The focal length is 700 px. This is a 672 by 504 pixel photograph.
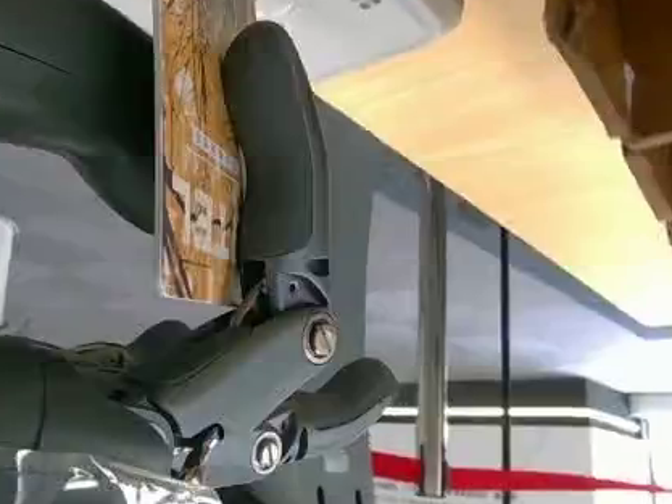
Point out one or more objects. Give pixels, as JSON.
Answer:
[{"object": "orange-brown printed card", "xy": [194, 63]}]

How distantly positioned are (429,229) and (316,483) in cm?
70.3

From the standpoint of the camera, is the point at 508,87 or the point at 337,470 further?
the point at 337,470

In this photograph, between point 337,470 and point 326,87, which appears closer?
point 326,87

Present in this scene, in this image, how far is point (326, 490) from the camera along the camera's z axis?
1189mm

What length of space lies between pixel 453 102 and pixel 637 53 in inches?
5.55

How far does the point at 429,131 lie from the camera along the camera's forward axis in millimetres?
307

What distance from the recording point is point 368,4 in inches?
7.14

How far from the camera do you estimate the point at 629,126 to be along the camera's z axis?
142 millimetres

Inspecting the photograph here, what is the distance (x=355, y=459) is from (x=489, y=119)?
41.53 inches

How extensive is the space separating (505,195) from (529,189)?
0.014 meters

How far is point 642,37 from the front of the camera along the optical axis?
148 mm

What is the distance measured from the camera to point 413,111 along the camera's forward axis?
0.294 meters

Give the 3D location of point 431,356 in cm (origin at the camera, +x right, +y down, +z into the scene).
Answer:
(20.3, 22.9, 158.7)

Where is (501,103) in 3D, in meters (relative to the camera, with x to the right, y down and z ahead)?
(0.065, -0.060, 0.285)

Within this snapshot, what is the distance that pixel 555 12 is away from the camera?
5.09 inches

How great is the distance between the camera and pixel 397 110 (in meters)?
0.292
